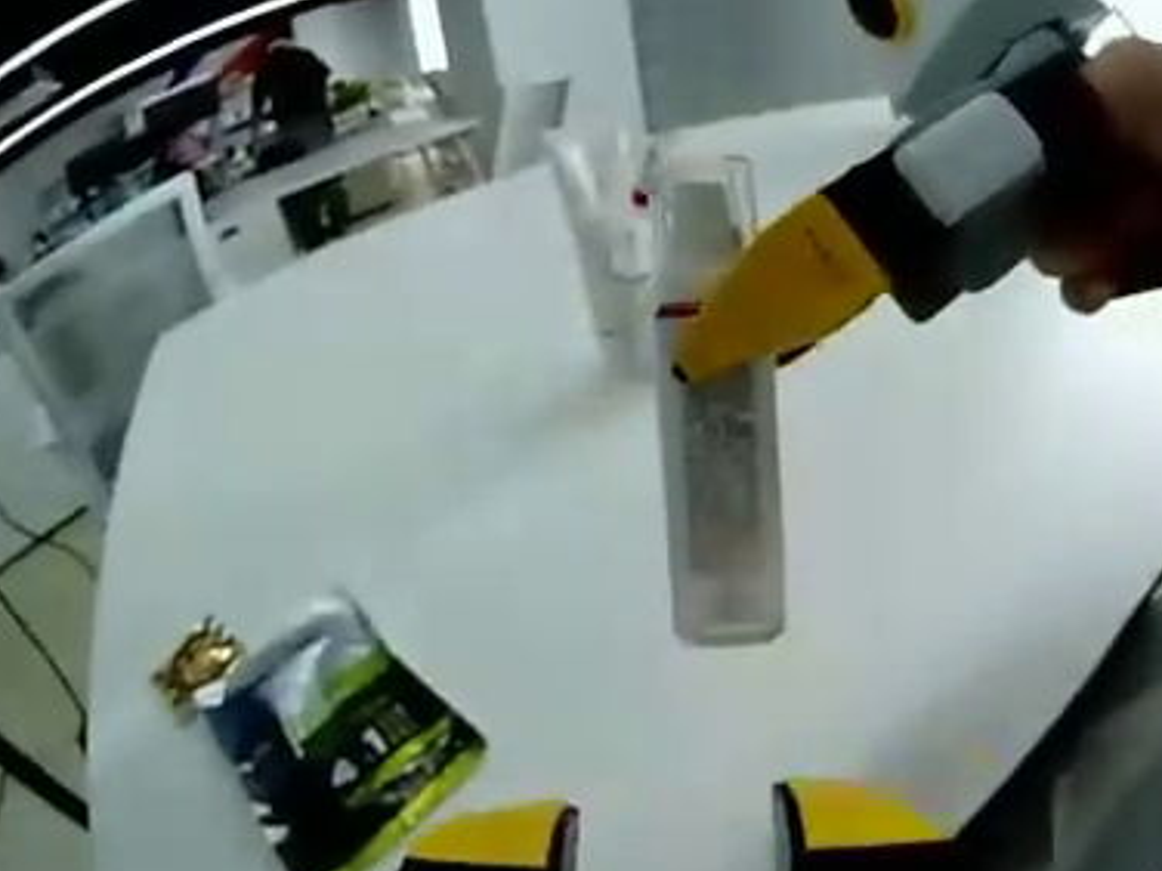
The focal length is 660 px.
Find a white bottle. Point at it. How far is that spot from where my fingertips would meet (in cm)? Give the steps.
Where the fingertips would meet: pixel (666, 744), depth ~ 12.4 cm
White bottle: pixel (718, 427), depth ~ 14.5 cm
Forward = object depth - fingertip depth = 14.5 - 12.4 = 2.1 cm
Right of the fingertips ~ 1.1 cm
Down from the fingertips ~ -6.5 cm
Straight-line distance = sqrt(forward**2 + right**2 + down**2) = sqrt(2.1**2 + 1.1**2 + (-6.5)**2) = 6.9 cm
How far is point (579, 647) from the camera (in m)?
0.299
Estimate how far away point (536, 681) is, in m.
0.288
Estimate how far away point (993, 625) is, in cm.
27.7
